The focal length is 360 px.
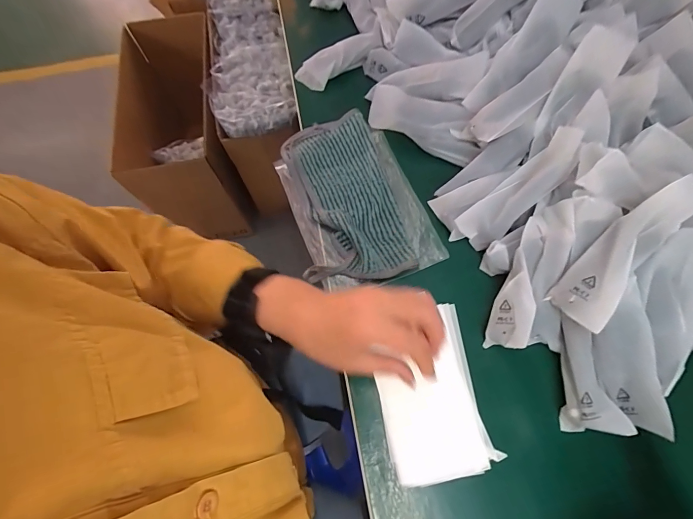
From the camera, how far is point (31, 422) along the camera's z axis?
149 mm

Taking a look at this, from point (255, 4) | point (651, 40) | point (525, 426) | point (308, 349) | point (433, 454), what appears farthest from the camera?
point (255, 4)

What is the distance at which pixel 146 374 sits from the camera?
0.20 metres

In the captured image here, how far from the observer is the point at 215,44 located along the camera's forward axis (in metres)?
1.02

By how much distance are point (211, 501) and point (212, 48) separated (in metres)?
1.11

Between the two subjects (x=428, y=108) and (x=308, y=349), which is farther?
(x=428, y=108)

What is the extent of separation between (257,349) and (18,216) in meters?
0.19

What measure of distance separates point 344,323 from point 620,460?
39.0cm

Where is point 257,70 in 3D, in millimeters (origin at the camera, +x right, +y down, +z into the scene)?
(-225, -482, 948)

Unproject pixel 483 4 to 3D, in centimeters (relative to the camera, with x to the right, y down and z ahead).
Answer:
(16.4, -30.1, 43.1)

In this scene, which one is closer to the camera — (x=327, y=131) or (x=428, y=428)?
(x=428, y=428)

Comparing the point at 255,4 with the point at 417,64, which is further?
the point at 255,4

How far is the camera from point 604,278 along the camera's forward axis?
0.32 metres

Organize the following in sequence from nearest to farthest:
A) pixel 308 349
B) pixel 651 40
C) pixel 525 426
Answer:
pixel 308 349 → pixel 651 40 → pixel 525 426

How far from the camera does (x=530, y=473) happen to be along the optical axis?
430mm

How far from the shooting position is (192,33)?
114.6 centimetres

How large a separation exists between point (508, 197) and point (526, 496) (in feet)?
1.17

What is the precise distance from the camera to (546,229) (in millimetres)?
368

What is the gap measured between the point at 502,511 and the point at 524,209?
0.36 m

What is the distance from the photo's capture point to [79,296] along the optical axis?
0.664 ft

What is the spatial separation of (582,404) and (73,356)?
38.9cm

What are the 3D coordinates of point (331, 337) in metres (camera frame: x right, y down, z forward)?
(-0.011, 0.061, 0.279)

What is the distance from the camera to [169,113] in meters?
1.66
